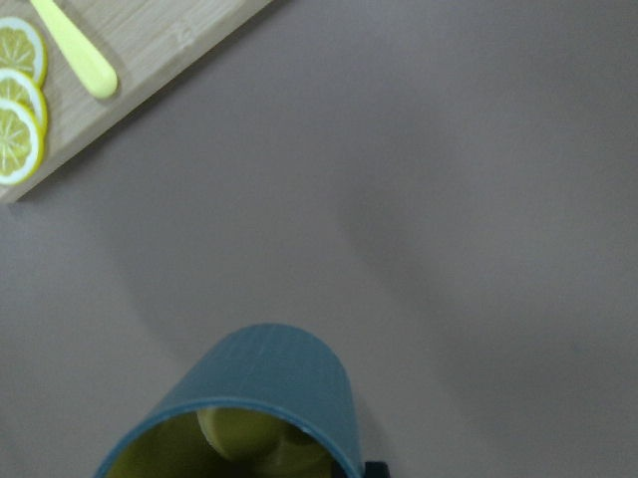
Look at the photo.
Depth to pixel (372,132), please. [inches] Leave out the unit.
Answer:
10.9
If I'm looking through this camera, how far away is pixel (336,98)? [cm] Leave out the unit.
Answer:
28.1
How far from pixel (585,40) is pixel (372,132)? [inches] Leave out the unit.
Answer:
4.8
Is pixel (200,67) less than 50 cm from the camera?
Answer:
Yes.
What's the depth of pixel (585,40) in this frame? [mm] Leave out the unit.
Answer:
246
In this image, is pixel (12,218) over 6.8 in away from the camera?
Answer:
Yes.
